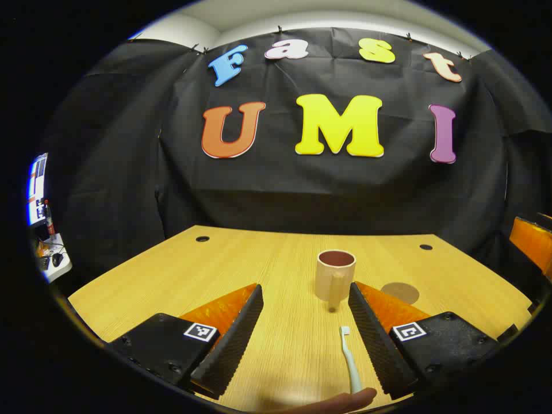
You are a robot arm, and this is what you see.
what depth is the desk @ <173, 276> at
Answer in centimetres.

~34.9 centimetres.

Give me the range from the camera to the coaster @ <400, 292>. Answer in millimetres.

~257 millimetres.

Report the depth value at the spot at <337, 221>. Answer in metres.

~0.662 metres.

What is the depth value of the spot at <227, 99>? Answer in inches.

~26.7 inches.

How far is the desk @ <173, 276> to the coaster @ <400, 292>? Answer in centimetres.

~48.6 centimetres.

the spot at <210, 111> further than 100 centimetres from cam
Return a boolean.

False

